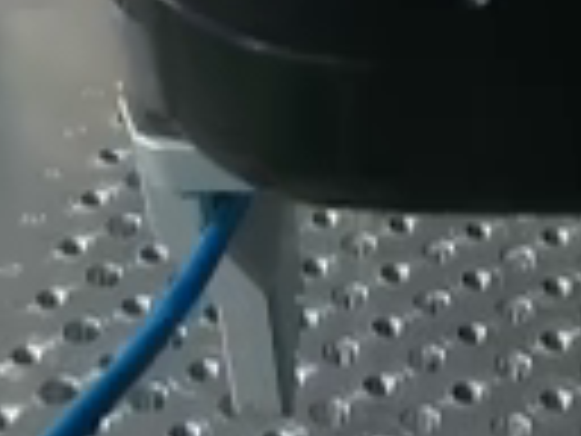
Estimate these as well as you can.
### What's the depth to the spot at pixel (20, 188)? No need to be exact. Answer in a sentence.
The z-distance from the camera to the spot at pixel (20, 188) is 37 centimetres.

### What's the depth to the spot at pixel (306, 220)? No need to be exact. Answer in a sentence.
The z-distance from the camera to the spot at pixel (306, 220) is 36 centimetres.

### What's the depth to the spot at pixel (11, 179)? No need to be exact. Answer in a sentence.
The z-distance from the camera to the spot at pixel (11, 179) is 38 centimetres.

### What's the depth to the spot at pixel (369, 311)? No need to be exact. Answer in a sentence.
The z-distance from the camera to the spot at pixel (369, 311) is 33 centimetres.

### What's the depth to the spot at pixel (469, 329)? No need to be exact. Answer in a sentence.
The z-distance from the camera to the spot at pixel (469, 329) is 33 centimetres.

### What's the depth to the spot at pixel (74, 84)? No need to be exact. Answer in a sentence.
The z-distance from the camera to the spot at pixel (74, 84) is 41 centimetres.

